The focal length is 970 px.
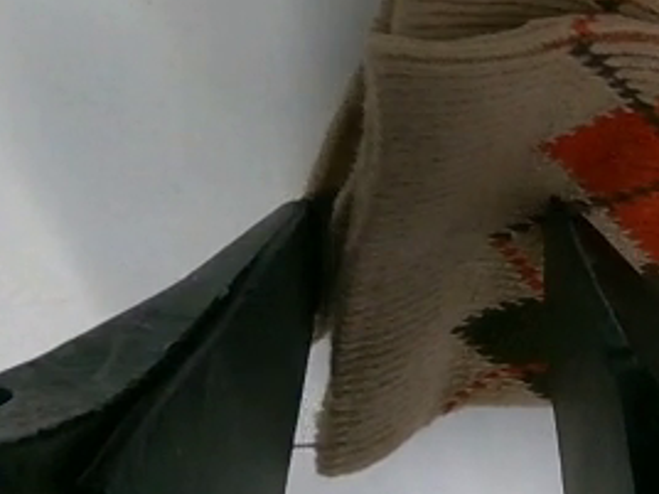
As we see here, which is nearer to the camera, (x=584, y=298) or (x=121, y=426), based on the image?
(x=121, y=426)

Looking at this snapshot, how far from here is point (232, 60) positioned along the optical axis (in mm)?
144

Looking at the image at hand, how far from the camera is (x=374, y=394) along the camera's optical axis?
0.159 meters

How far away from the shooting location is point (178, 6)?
13.9cm

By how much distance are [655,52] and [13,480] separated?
0.100 meters

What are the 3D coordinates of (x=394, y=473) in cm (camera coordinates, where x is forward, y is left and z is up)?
(20.2, -1.4, -4.5)

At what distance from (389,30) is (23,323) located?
90 millimetres

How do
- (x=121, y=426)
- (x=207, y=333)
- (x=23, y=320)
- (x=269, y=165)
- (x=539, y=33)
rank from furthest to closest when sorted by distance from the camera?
(x=23, y=320) > (x=269, y=165) > (x=539, y=33) > (x=207, y=333) > (x=121, y=426)

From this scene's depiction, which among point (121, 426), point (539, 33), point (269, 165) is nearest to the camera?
point (121, 426)

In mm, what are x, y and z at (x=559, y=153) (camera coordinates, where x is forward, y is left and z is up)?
(139, -34, 14)

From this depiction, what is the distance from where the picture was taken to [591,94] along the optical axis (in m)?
0.132

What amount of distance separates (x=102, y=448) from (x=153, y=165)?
0.090m

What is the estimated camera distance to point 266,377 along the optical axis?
0.395 ft

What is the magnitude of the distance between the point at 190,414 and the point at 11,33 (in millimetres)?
77

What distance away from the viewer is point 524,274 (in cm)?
15.6

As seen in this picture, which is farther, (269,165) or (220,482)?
(269,165)

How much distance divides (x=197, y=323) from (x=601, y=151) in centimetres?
6.8

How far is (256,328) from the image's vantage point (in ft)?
0.377

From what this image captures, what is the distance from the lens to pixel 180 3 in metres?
0.138

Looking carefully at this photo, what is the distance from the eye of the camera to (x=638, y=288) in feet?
0.349

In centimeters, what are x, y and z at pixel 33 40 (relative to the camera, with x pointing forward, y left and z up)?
(14.4, 4.3, 3.0)

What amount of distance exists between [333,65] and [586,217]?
4.5 cm

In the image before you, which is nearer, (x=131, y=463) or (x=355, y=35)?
(x=131, y=463)
